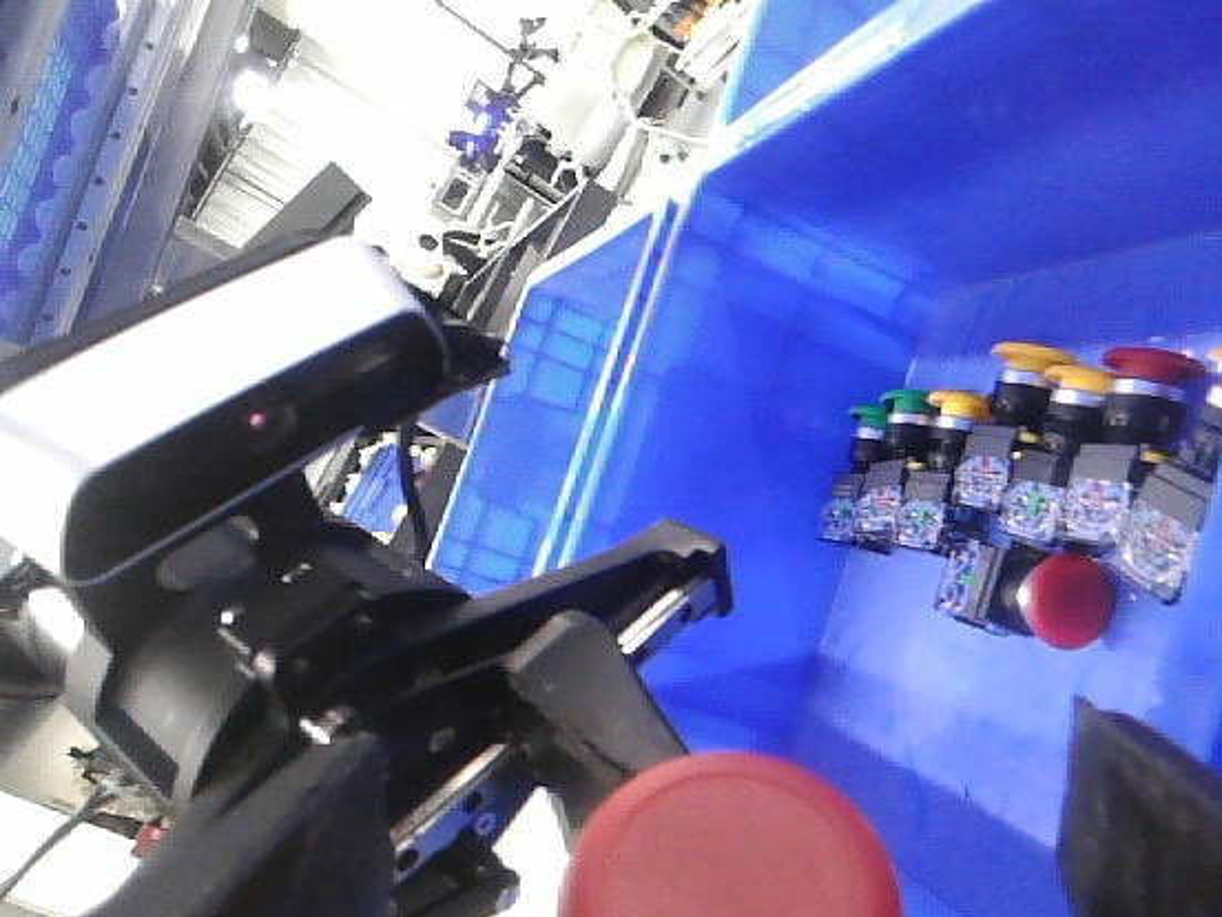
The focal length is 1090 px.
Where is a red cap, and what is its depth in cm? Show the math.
Position in the image: (731, 902)
Opposite edges: (561, 908), (899, 908)
Size in pixels = 899 - 561 = 338 px
Actual size: about 3.7 cm
Depth = focal length * actual size / size in pixels = 1090 * 3.7 / 338 = 11.9 cm
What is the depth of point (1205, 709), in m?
0.185
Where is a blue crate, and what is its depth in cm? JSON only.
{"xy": [1085, 176], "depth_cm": 43.1}
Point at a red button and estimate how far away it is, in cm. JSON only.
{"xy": [1143, 364], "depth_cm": 41.4}
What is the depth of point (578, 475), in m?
0.608
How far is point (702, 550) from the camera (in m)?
0.233
